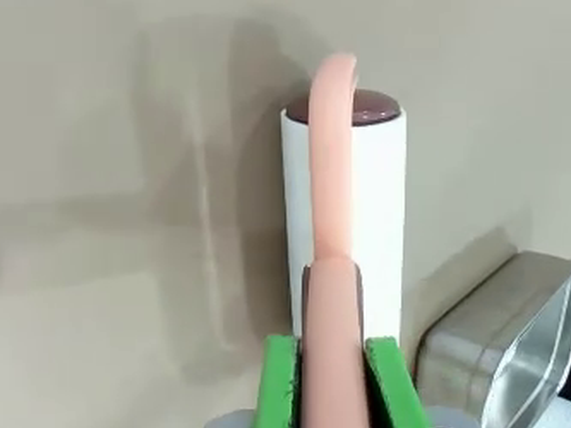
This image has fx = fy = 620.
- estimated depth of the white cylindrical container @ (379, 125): 20.6 centimetres
